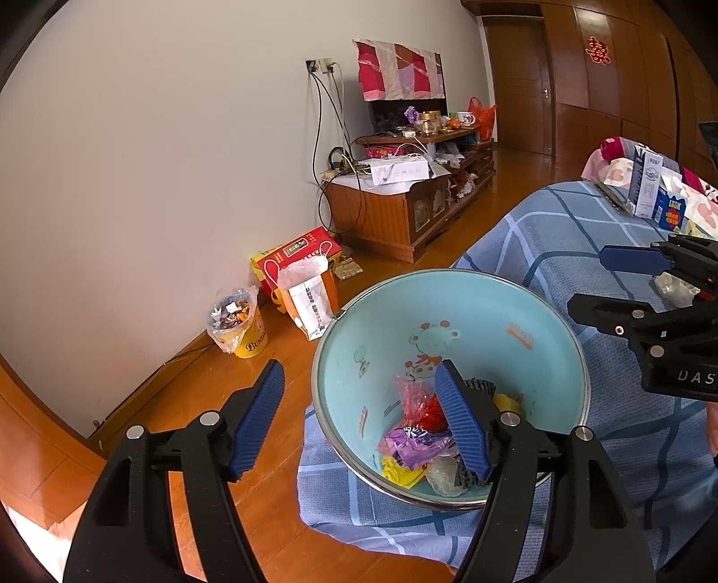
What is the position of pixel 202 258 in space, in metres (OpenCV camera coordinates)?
(-0.651, -0.154, 1.009)

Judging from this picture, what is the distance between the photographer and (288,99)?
1021mm

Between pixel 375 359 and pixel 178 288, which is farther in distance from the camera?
pixel 178 288

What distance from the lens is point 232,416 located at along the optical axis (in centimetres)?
7.3

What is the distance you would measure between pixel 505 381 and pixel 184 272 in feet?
3.71

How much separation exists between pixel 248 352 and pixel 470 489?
947 millimetres

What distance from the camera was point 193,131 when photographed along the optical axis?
30.88 inches

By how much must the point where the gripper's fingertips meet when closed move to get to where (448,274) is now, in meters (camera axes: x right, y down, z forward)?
(0.090, -0.056, 0.141)

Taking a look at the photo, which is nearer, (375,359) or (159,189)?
(375,359)

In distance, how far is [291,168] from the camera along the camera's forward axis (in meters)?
1.19

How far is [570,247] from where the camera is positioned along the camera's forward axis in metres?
0.25

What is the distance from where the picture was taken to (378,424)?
1.076 feet

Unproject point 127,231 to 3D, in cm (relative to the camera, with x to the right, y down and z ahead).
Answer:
(-84.9, -23.2, 72.3)

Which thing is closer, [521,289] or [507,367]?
[521,289]

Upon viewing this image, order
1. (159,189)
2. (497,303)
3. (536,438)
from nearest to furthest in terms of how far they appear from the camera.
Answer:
1. (536,438)
2. (497,303)
3. (159,189)

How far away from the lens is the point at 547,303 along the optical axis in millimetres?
210

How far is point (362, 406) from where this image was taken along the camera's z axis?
11.61 inches

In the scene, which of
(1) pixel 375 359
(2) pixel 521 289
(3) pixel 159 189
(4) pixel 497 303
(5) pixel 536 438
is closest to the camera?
(5) pixel 536 438

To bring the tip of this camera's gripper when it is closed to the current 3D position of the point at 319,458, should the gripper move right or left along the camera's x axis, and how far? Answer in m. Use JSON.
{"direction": "left", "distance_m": 0.058}

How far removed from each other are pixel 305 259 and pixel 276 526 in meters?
0.93

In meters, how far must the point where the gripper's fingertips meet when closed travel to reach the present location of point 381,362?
0.19

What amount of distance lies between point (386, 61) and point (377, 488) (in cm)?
167.7

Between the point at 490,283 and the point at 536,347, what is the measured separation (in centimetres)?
8.1

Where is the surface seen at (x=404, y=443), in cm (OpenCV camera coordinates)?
(4.8, 16.2, 27.0)

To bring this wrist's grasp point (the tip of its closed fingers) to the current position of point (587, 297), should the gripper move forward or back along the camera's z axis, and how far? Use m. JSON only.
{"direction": "back", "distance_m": 0.019}

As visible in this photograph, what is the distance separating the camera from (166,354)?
968 millimetres

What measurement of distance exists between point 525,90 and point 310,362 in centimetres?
407.4
